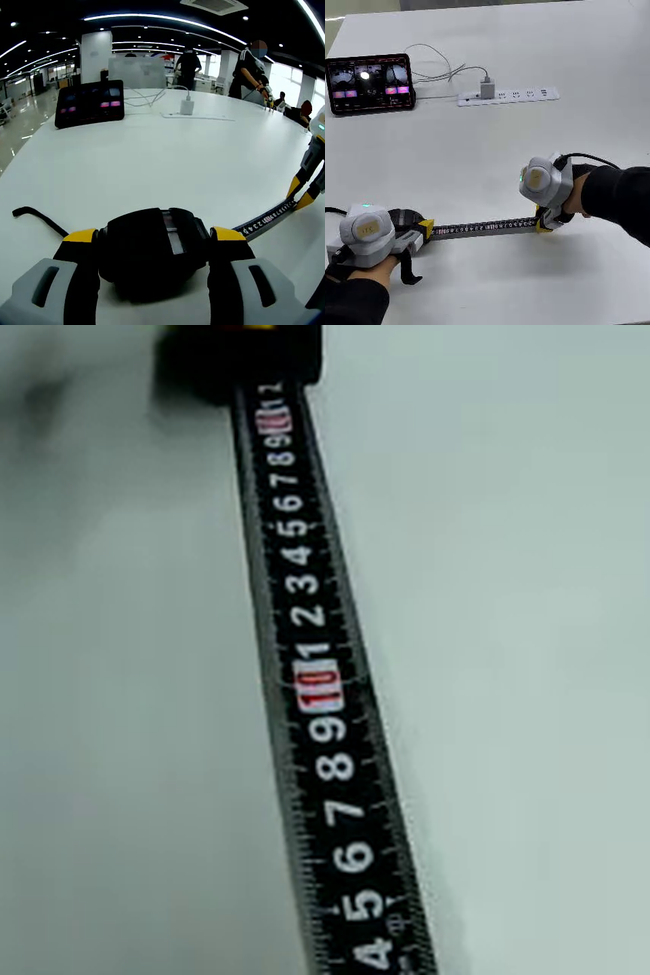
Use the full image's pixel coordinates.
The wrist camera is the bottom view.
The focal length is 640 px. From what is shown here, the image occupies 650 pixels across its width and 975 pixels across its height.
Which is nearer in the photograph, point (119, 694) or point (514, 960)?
point (514, 960)

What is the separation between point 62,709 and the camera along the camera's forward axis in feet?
0.558

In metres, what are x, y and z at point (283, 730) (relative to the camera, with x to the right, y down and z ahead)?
(-0.009, 0.017, 0.137)

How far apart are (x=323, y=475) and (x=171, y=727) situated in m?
0.080

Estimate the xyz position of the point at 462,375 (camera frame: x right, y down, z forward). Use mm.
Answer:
(43, -97, 205)

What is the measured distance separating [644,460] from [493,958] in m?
0.153

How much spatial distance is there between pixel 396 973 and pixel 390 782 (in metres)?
0.038

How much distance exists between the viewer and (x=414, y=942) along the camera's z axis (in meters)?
0.108

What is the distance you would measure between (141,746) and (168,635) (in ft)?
0.103

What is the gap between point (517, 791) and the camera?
13.6 cm

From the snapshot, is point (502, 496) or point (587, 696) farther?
point (502, 496)

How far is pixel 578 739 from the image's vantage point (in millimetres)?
139

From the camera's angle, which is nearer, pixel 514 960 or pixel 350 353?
pixel 514 960

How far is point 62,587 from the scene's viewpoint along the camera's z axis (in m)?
0.192

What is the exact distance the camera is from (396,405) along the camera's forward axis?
0.662 feet

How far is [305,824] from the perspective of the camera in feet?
0.401

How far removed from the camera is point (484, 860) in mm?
130
